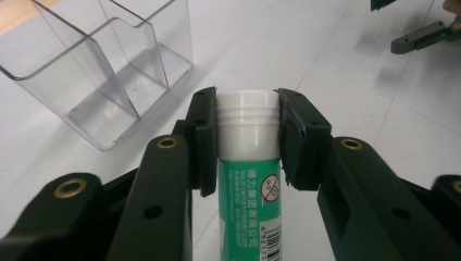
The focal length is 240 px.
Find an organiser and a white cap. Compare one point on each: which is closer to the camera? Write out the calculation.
Organiser: pixel (103, 70), depth ≈ 15.9 cm
White cap: pixel (247, 125), depth ≈ 9.8 cm
Depths: 9.8 < 15.9
Answer: white cap
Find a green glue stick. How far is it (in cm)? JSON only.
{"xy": [249, 196], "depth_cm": 9.8}
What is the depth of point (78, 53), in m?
0.137
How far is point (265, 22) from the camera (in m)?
0.292
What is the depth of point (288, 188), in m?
0.201
